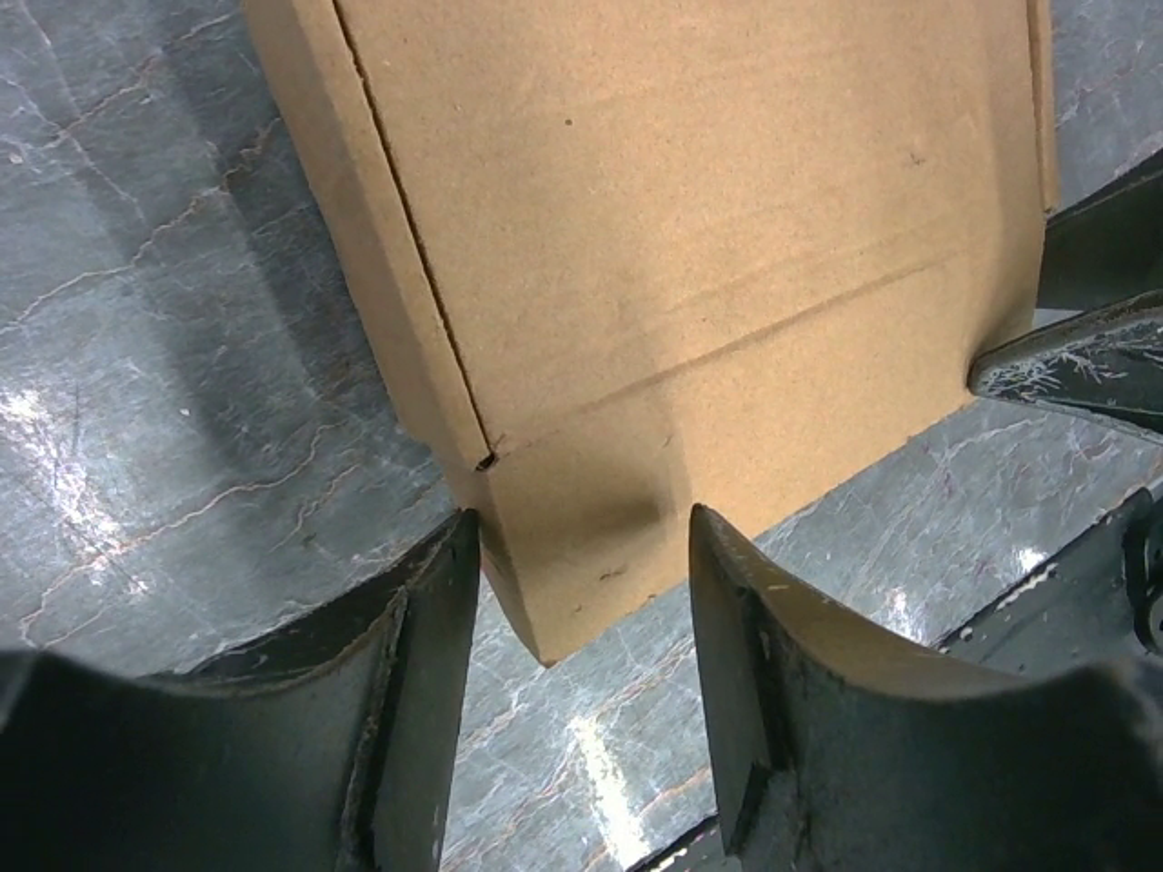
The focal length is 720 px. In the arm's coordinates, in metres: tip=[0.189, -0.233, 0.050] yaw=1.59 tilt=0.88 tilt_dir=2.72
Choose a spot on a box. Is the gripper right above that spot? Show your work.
Box: pixel (676, 253)
Spot straight below the gripper: (581, 530)
Error right in the picture ≈ 0.015 m
Error up in the picture ≈ 0.056 m
Picture right, in the arm's axes = (cos(yaw), sin(yaw)) = (cos(1.59), sin(1.59)) = (-0.019, 1.000)
Picture up, in the arm's axes = (-sin(yaw), cos(yaw)) = (-1.000, -0.019)
Move = error right × picture right + error up × picture up = 0.015 × (-0.019, 1.000) + 0.056 × (-1.000, -0.019) = (-0.056, 0.014) m
Goal = tip + move = (0.189, -0.233) + (-0.056, 0.014) = (0.133, -0.219) m
Length of the move = √((-0.056)² + 0.014²) = 0.058 m
Lined up (within 0.02 m)? 0.058 ≥ 0.02, so no
